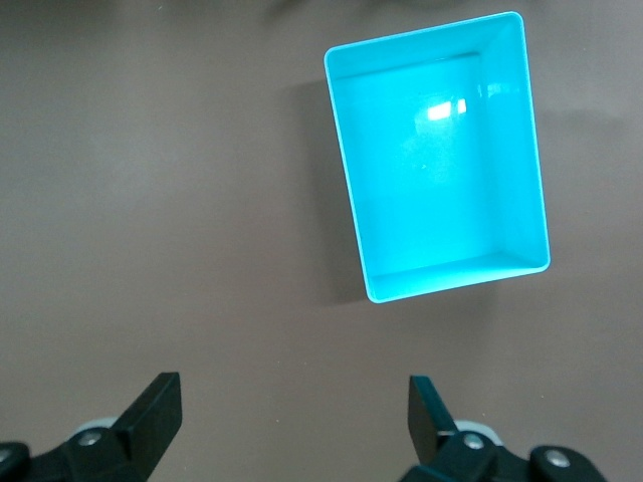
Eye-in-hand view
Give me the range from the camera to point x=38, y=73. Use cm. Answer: around 55.7 centimetres
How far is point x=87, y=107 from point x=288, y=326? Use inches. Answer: around 17.4 inches
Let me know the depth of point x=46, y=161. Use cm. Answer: around 57.5 centimetres
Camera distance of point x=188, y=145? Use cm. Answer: around 57.3 centimetres
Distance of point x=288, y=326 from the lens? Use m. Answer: around 0.614 metres
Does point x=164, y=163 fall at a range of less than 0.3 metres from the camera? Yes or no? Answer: no
